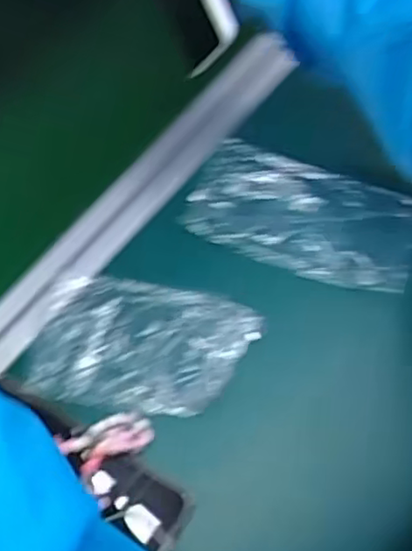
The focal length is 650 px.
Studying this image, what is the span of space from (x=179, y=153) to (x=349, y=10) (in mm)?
186

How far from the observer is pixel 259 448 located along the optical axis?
45.4cm

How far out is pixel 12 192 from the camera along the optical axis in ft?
3.791

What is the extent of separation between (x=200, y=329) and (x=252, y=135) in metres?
0.177

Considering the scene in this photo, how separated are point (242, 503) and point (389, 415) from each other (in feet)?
0.397

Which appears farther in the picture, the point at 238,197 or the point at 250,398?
the point at 238,197

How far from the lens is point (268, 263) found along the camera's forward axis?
0.508 meters

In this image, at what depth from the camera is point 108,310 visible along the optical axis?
19.13 inches

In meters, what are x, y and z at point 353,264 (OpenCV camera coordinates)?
(0.112, -0.008, 0.504)

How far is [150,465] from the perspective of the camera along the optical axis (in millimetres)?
433

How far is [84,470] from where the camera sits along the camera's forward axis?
415mm

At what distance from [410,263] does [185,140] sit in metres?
0.214

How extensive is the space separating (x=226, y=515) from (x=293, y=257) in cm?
19.8

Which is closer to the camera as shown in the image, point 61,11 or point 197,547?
point 197,547

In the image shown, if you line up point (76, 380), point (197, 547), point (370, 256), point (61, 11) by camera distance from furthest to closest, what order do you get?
point (61, 11) > point (370, 256) > point (76, 380) > point (197, 547)

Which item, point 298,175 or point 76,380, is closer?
point 76,380

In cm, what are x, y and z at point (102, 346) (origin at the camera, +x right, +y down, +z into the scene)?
(-7.6, 5.2, 47.5)

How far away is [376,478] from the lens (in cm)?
45.1

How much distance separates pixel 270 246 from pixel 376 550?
228 millimetres

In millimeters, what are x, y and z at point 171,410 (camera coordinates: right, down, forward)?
(-24, 95, 453)

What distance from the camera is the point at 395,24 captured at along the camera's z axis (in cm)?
42.6

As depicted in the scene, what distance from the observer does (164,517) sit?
1.381ft

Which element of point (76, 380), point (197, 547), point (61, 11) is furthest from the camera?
point (61, 11)
